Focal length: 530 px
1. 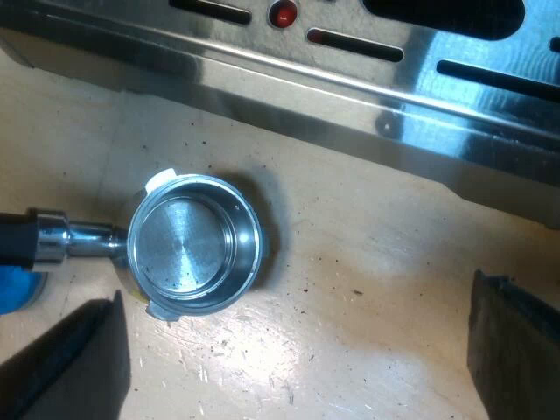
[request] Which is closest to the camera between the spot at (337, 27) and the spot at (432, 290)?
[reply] the spot at (337, 27)
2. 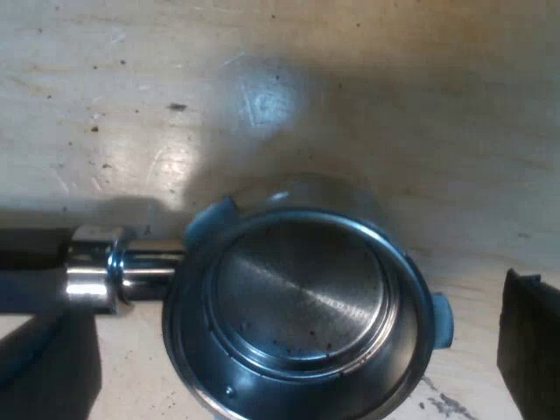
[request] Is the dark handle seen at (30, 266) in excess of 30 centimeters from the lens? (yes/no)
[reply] no
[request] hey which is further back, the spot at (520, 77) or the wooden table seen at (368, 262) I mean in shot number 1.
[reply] The wooden table seen at (368, 262) is the more distant one.
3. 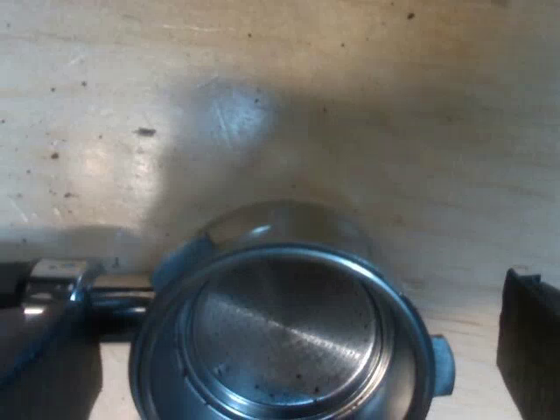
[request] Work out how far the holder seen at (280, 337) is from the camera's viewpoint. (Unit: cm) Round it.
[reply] Approximately 14 centimeters.
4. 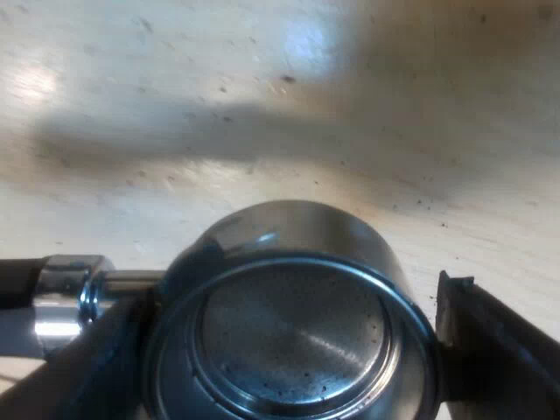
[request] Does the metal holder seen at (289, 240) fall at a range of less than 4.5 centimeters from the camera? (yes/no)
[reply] no
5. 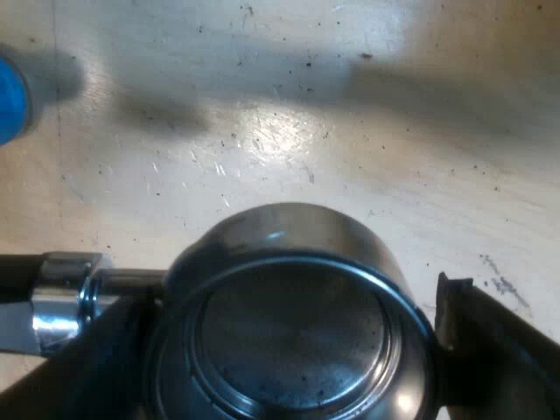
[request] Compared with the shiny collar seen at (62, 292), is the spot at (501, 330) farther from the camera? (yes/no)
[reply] no
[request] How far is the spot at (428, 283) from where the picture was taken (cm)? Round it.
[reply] Maybe 26 centimeters.
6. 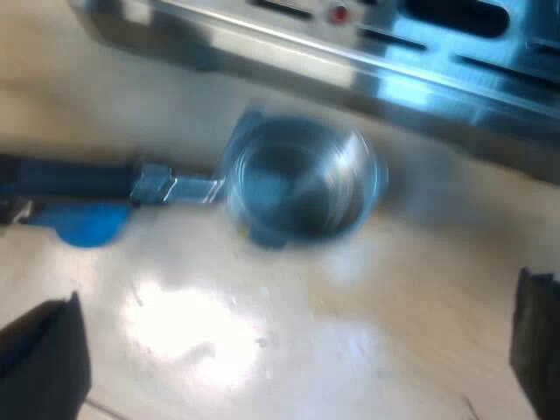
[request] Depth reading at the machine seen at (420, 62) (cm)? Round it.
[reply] 27 centimeters or so.
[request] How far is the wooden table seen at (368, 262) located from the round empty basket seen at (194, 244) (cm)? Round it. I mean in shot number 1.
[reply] Best guess: 8 centimeters.
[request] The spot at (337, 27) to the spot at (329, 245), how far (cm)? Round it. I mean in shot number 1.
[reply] About 10 centimeters apart.
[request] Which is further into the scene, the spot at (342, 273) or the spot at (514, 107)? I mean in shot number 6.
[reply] The spot at (342, 273) is the more distant one.
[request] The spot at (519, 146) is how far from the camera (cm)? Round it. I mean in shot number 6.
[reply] It's about 27 centimeters away.
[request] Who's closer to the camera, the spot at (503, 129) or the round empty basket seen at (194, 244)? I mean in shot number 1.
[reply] I'd say the spot at (503, 129).
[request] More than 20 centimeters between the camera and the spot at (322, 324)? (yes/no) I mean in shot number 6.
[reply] yes
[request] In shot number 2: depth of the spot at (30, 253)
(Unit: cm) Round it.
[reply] 14 centimeters or so.
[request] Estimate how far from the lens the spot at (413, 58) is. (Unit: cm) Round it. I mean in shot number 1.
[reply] Estimated at 19 centimeters.
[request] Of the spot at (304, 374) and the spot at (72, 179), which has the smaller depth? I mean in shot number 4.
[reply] Should be the spot at (304, 374).
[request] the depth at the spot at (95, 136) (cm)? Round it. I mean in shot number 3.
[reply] Close to 13 centimeters.
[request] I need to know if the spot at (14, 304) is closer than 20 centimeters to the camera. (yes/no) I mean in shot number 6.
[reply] no
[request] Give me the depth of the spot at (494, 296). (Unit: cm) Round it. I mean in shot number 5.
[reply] 25 centimeters or so.
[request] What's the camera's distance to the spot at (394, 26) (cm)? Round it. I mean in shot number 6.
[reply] The spot at (394, 26) sits about 27 centimeters away.
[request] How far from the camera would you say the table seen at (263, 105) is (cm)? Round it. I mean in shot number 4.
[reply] It's 20 centimeters away.
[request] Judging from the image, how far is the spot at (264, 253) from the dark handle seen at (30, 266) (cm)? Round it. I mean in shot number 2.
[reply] They're about 6 centimeters apart.
